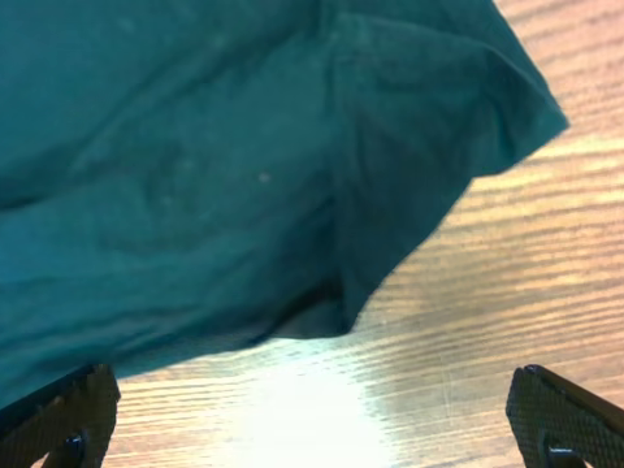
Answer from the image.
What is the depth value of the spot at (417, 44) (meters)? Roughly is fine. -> 0.20 m
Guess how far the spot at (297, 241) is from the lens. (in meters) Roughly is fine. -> 0.22 m
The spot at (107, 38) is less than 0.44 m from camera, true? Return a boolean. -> true
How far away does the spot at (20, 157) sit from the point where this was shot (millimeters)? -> 225 mm
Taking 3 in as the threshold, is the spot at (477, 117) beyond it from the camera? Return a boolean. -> true
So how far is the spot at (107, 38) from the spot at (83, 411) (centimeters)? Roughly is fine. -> 19 cm
